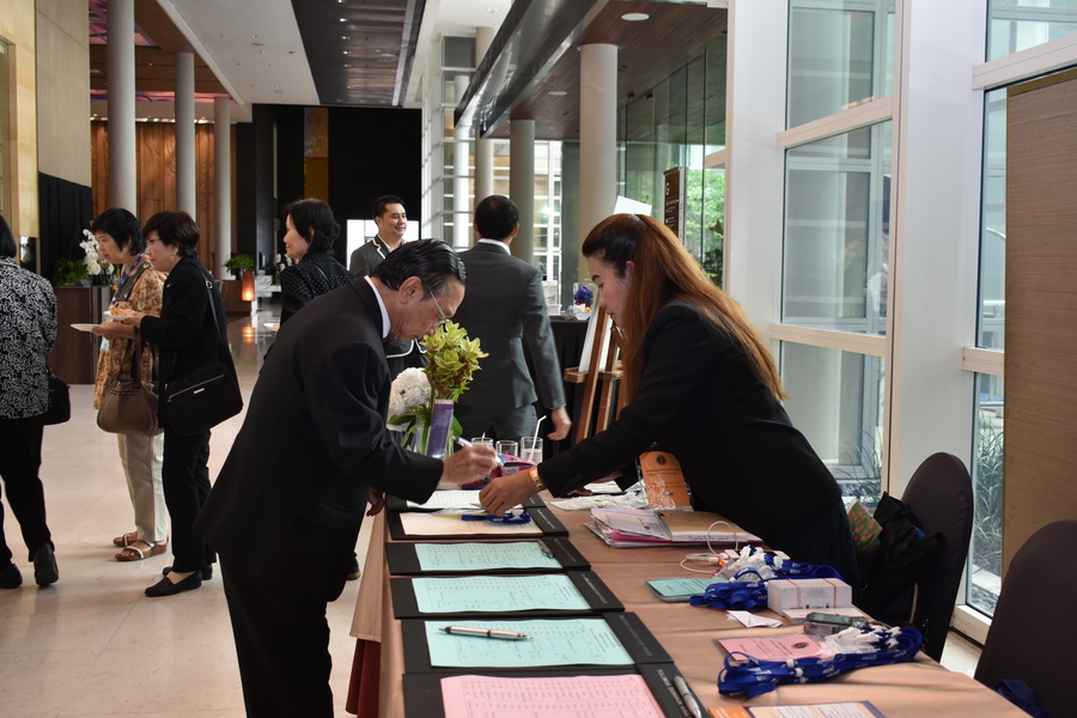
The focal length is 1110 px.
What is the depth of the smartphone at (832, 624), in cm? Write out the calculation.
Edges: (805, 618), (868, 625)
True span across the view ≈ 10.5 cm
Apparent span = √((868 - 805)² + (625 - 618)²) = 63 px
Depth = focal length × true span / apparent span = 1110 × 10.5 / 63 = 185.0 cm
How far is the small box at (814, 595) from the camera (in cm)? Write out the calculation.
Edges: (767, 597), (851, 590)
True span across the view ≈ 14.8 cm
Apparent span = √((851 - 767)² + (597 - 590)²) = 84 px
Depth = focal length × true span / apparent span = 1110 × 14.8 / 84 = 195.6 cm
